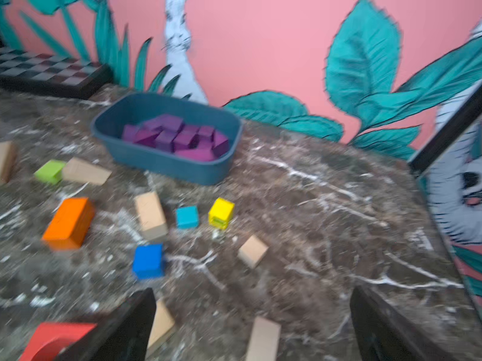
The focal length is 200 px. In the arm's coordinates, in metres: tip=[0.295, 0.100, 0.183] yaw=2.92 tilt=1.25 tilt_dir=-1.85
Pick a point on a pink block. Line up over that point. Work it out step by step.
Pink block: at (196, 154)
Going straight down, the gripper lands at: (225, 358)
Gap right in the picture ≈ -0.075 m
Gap up in the picture ≈ 0.250 m
Picture right, in the arm's axes = (cos(yaw), sin(yaw)) = (cos(2.92), sin(2.92)) = (-0.976, 0.220)
Picture up, in the arm's axes = (-sin(yaw), cos(yaw)) = (-0.220, -0.976)
Move = gap right · picture right + gap up · picture up = -0.075 · (-0.976, 0.220) + 0.250 · (-0.220, -0.976) = (0.018, -0.261) m
Target = tip + move = (0.295, 0.100) + (0.018, -0.261) = (0.313, -0.161) m
Length of the move = √(0.018² + (-0.261)²) = 0.262 m
Lined up before the move (within 0.02 m)? 0.262 ≥ 0.02, so no
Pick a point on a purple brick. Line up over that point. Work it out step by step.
Purple brick: at (184, 142)
Going straight down, the gripper lands at: (225, 358)
Gap right in the picture ≈ -0.108 m
Gap up in the picture ≈ 0.301 m
Picture right, in the arm's axes = (cos(yaw), sin(yaw)) = (cos(2.92), sin(2.92)) = (-0.976, 0.220)
Picture up, in the arm's axes = (-sin(yaw), cos(yaw)) = (-0.220, -0.976)
Move = gap right · picture right + gap up · picture up = -0.108 · (-0.976, 0.220) + 0.301 · (-0.220, -0.976) = (0.039, -0.318) m
Target = tip + move = (0.295, 0.100) + (0.039, -0.318) = (0.334, -0.218) m
Length of the move = √(0.039² + (-0.318)²) = 0.320 m
Lined up before the move (within 0.02 m)? 0.320 ≥ 0.02, so no
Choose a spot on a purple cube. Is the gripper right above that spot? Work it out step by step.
Purple cube: at (164, 140)
Going straight down, the gripper lands at: (225, 358)
Gap right in the picture ≈ -0.144 m
Gap up in the picture ≈ 0.297 m
Picture right, in the arm's axes = (cos(yaw), sin(yaw)) = (cos(2.92), sin(2.92)) = (-0.976, 0.220)
Picture up, in the arm's axes = (-sin(yaw), cos(yaw)) = (-0.220, -0.976)
Move = gap right · picture right + gap up · picture up = -0.144 · (-0.976, 0.220) + 0.297 · (-0.220, -0.976) = (0.075, -0.322) m
Target = tip + move = (0.295, 0.100) + (0.075, -0.322) = (0.370, -0.222) m
Length of the move = √(0.075² + (-0.322)²) = 0.331 m
Lined up (within 0.02 m)? 0.331 ≥ 0.02, so no
